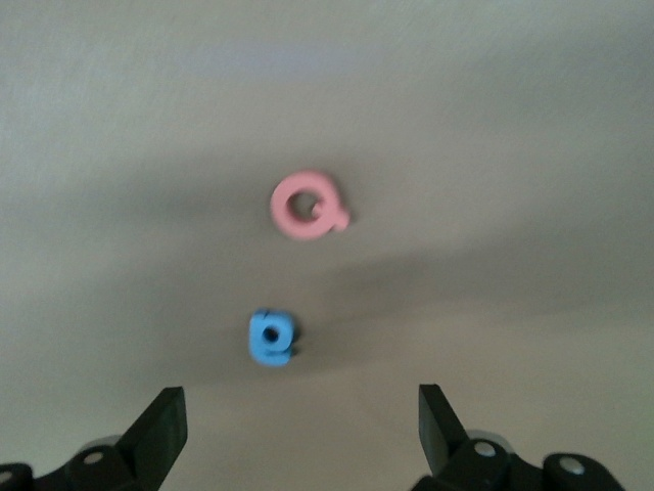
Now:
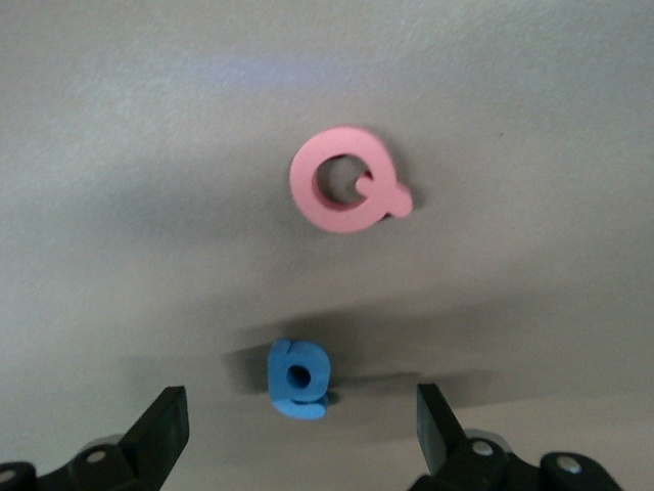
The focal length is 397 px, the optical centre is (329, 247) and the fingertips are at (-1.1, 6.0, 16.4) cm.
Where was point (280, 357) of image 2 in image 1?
[258, 322]
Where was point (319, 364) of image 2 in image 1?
[286, 326]
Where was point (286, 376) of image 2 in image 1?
[261, 335]
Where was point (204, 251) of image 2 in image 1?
[201, 245]
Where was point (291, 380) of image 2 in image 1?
[265, 338]
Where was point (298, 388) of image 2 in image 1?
[270, 343]
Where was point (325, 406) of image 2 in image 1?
[290, 355]
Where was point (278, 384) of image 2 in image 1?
[255, 340]
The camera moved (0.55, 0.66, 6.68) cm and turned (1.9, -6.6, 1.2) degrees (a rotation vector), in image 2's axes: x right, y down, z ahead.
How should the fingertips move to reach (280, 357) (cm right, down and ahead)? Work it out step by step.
Match in image 1: (258, 322)
Lens distortion: small
Without the rotation = (258, 322) rotated by (-1.9, 6.6, -1.2) degrees = (306, 336)
Shift in x = 306 - 280 = 26 px
Pixels from centre = 306 - 329 = -23 px
Depth = (focal length · move right - pixels from centre · move ahead) / shift = (397 · 0.55 - (-23) · 6.68) / 26 = (218.35 - (-153.64)) / 26 = 371.99 / 26 = 14.3 cm
Right of the camera = (x - centre x) · depth / focal length = (280 - 329) · 14.3 / 397 = -1.8 cm
Down from the camera = (y - centre y) · depth / focal length = (357 - 247) · 14.3 / 397 = 4.0 cm
From the fingertips = (right, down, depth) - fingertips = (-1.8, 4.0, 14.3) - (-1.1, 6.0, 16.4) = (-0.7, -2.0, -2.1) cm
Between the fingers? no
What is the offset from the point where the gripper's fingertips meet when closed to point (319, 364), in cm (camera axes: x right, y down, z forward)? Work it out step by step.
Match in image 1: (286, 326)
Lens distortion: small
Without the rotation = (286, 326) rotated by (-1.9, 6.6, -1.2) degrees = (334, 340)
Shift in y = 340 - 364 = -24 px
Pixels from centre = 340 - 247 = 93 px
Depth = (focal length · move down - pixels from centre · move ahead) / shift = (397 · 0.66 - 93 · 6.68) / (-24) = (262.02 - 621.24) / (-24) = -359.22 / (-24) = 15.0 cm
Right of the camera = (x - centre x) · depth / focal length = (319 - 329) · 15.0 / 397 = -0.4 cm
Down from the camera = (y - centre y) · depth / focal length = (364 - 247) · 15.0 / 397 = 4.4 cm
From the fingertips = (right, down, depth) - fingertips = (-0.4, 4.4, 15.0) - (-1.1, 6.0, 16.4) = (0.7, -1.6, -1.4) cm
Between the fingers? maybe
